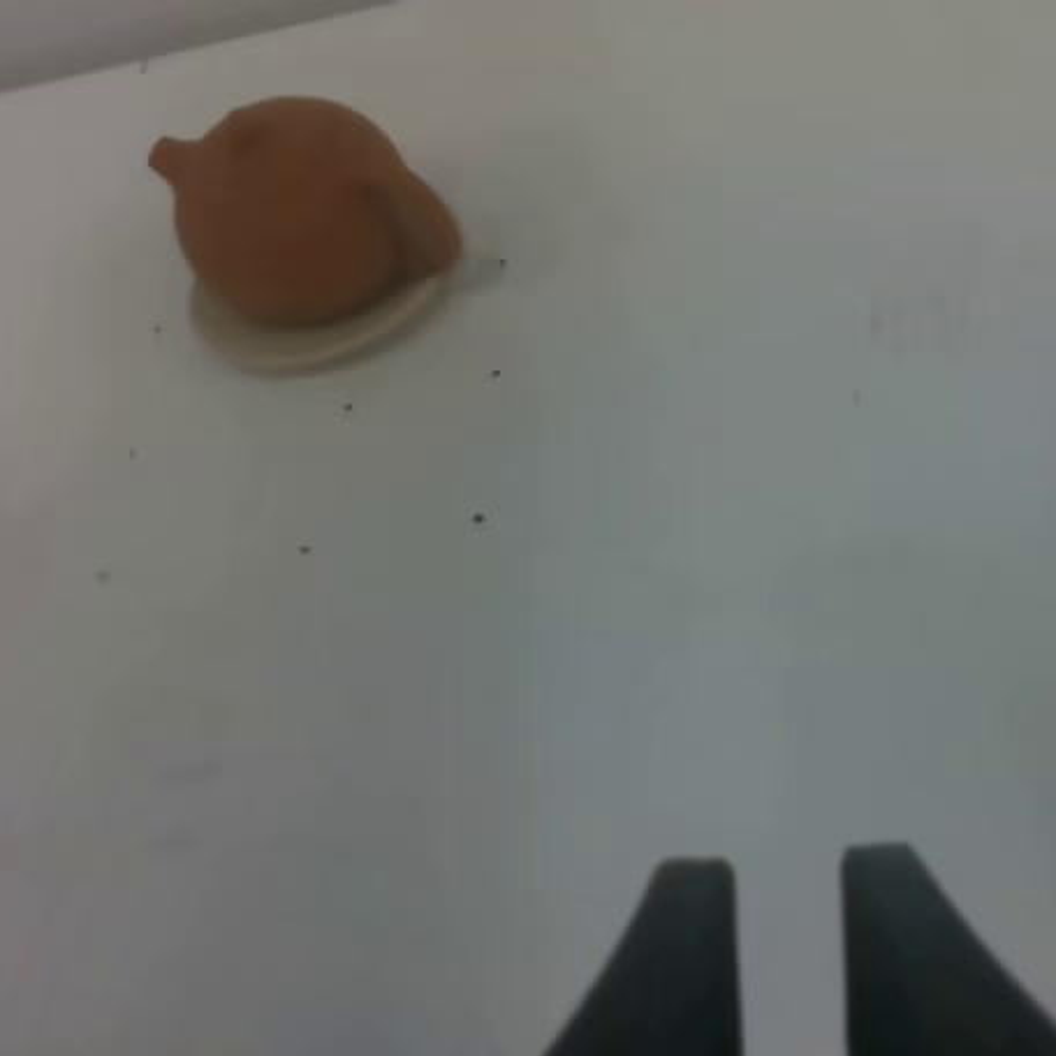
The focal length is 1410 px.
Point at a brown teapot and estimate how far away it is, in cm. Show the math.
Location: (295, 209)
Edge pixels: (187, 255), (409, 167)
Size in the image = sqrt((409 - 187)^2 + (255 - 167)^2) = 239 px
Actual size: about 8.6 cm
Depth = focal length * actual size / size in the image = 1410 * 8.6 / 239 = 50.7 cm
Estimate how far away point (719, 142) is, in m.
0.582
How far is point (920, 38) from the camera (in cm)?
59.8
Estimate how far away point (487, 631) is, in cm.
44.8
